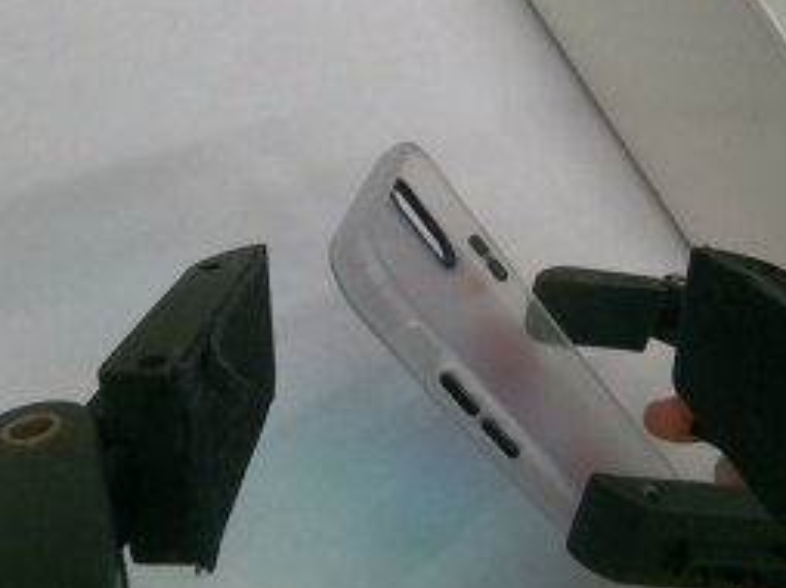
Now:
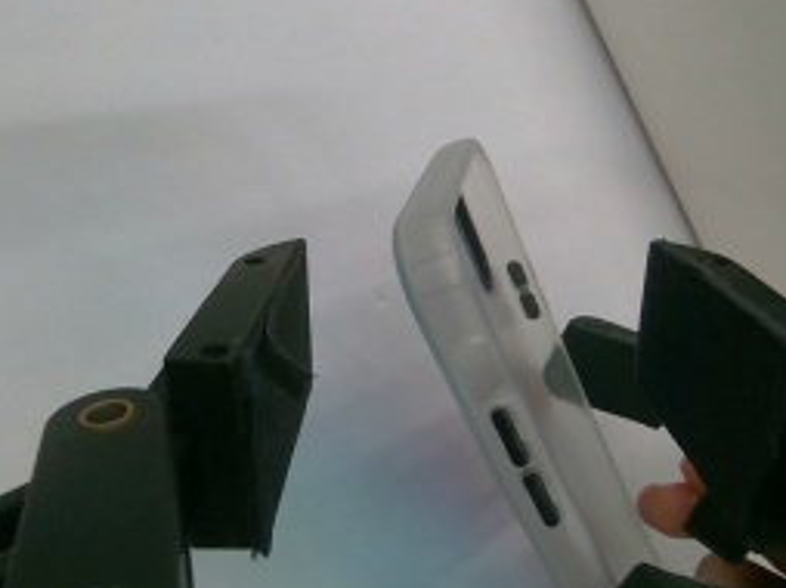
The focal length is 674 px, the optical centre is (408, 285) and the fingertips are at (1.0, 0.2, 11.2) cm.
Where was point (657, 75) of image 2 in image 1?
[595, 43]
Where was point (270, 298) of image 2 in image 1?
[219, 306]
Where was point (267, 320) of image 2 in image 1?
[213, 329]
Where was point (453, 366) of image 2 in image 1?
[399, 349]
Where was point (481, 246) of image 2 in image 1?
[440, 229]
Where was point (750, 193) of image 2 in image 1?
[697, 144]
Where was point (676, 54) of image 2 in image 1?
[609, 21]
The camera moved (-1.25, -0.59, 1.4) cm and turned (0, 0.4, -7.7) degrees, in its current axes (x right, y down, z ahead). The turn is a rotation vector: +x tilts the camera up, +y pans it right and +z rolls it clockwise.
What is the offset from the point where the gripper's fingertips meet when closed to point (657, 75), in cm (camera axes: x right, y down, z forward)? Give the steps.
Same point in image 1: (595, 43)
Lens distortion: small
Corrected for the turn = (595, 43) rotated by (0, -0.4, 7.7) degrees = (621, 70)
Parallax in x = 621 - 657 = -36 px
Pixels from centre = 621 - 408 = 213 px
Depth = (focal length · move right - pixels from centre · move ahead) / parallax = (674 · (-1.25) - 213 · 1.4) / (-36) = (-842.5 - 298.2) / (-36) = -1140.7 / (-36) = 31.7 cm
Right of the camera = (x - centre x) · depth / focal length = (657 - 408) · 31.7 / 674 = 11.7 cm
Down from the camera = (y - centre y) · depth / focal length = (75 - 285) · 31.7 / 674 = -9.9 cm
From the fingertips = (right, down, depth) - fingertips = (11.7, -9.9, 31.7) - (1.0, 0.2, 11.2) = (10.7, -10.1, 20.5) cm
Between the fingers? no
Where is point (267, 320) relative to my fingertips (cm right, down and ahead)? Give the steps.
Same point in image 1: (213, 329)
Lens distortion: small
Corrected for the turn = (213, 329) rotated by (0, -0.4, 7.7) degrees = (204, 302)
Parallax in x = 204 - 267 = -63 px
Pixels from centre = 204 - 408 = -204 px
Depth = (focal length · move right - pixels from centre · move ahead) / parallax = (674 · (-1.25) - (-204) · 1.4) / (-63) = (-842.5 - (-285.6)) / (-63) = -556.9 / (-63) = 8.8 cm
Right of the camera = (x - centre x) · depth / focal length = (267 - 408) · 8.8 / 674 = -1.8 cm
Down from the camera = (y - centre y) · depth / focal length = (320 - 285) · 8.8 / 674 = 0.5 cm
From the fingertips = (right, down, depth) - fingertips = (-1.8, 0.5, 8.8) - (1.0, 0.2, 11.2) = (-2.8, 0.3, -2.4) cm
Between the fingers? maybe
